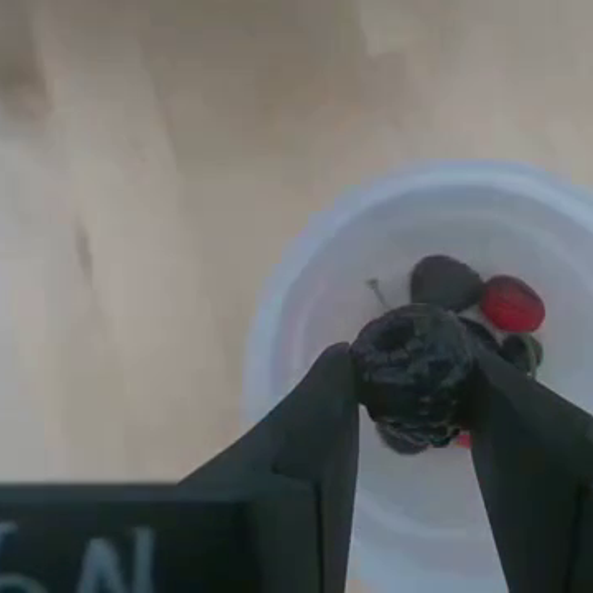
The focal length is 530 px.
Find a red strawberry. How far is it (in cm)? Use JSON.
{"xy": [513, 305], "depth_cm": 18.0}
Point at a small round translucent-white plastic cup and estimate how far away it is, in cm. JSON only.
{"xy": [486, 213], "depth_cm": 14.6}
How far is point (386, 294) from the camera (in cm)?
18.6
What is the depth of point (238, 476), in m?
0.059
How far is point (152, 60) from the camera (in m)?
0.230
